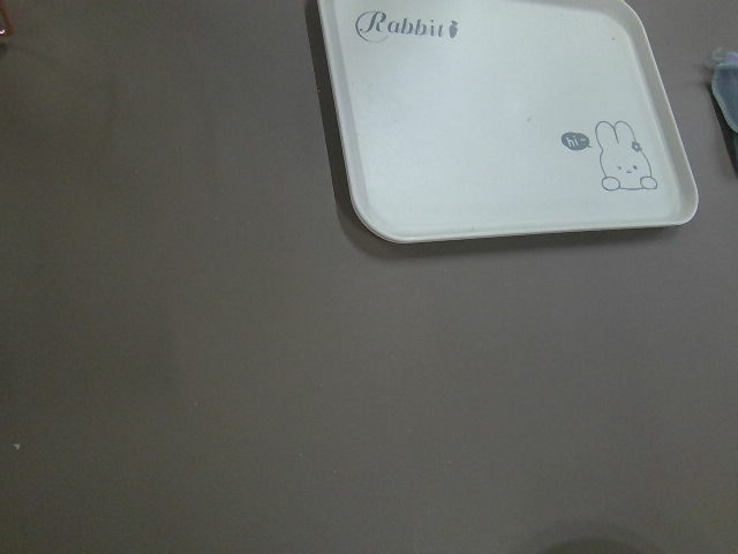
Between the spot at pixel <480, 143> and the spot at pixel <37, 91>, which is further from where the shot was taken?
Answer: spot at pixel <480, 143>
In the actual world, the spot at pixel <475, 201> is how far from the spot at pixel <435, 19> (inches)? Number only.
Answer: 6.0
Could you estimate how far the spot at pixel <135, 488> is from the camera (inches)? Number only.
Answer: 10.7
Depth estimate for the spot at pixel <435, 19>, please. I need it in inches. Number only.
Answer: 16.5
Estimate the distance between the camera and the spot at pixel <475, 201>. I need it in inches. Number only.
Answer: 15.2
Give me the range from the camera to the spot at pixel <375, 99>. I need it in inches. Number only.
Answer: 15.0
